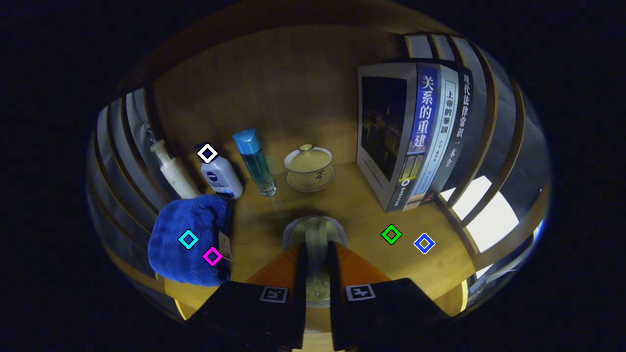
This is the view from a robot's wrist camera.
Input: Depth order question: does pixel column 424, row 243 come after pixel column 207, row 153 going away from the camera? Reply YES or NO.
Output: NO
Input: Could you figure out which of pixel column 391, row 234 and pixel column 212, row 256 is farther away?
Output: pixel column 391, row 234
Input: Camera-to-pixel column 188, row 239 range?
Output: 0.15 meters
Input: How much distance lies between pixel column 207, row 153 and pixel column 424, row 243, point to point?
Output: 0.38 meters
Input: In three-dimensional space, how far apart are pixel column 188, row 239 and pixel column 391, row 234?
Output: 0.29 meters
